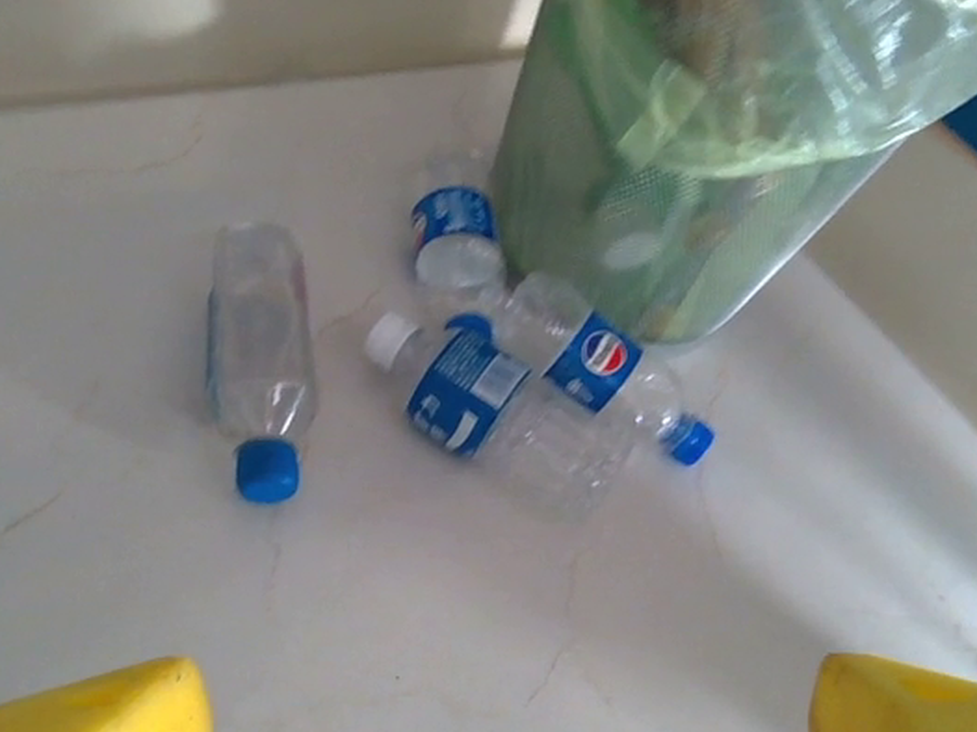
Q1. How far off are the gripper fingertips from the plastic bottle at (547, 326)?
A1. 0.370 metres away.

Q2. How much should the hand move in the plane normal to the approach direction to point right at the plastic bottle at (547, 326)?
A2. Move the gripper 0.027 metres right and 0.070 metres down.

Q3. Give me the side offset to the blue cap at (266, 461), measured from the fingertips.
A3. It's 0.115 metres left.

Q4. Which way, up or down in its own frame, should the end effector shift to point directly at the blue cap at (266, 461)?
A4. For pointing at the blue cap at (266, 461), the required vertical shift in the gripper frame is down.

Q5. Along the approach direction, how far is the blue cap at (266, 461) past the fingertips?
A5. 0.240 metres forward.

